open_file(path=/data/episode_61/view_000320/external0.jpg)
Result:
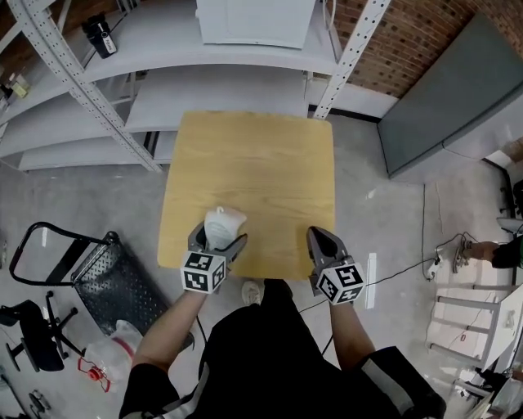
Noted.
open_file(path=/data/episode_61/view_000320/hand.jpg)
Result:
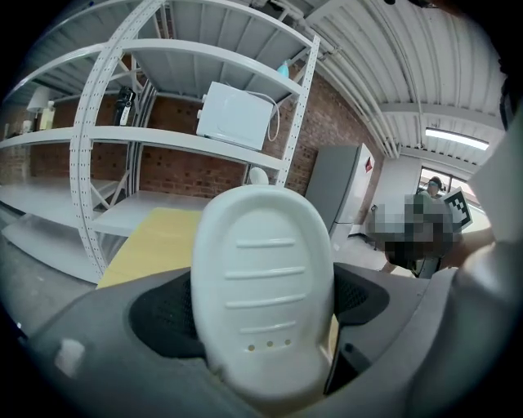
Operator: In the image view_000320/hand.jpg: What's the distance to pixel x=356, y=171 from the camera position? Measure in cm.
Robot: Roughly 99.4 centimeters
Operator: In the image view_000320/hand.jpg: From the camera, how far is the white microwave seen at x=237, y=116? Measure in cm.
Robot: Roughly 44.9 centimeters
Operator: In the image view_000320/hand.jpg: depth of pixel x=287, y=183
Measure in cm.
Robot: Roughly 145.1 centimeters
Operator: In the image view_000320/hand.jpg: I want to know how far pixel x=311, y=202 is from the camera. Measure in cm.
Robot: Roughly 142.1 centimeters
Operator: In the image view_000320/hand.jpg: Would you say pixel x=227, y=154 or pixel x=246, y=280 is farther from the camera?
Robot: Pixel x=227, y=154
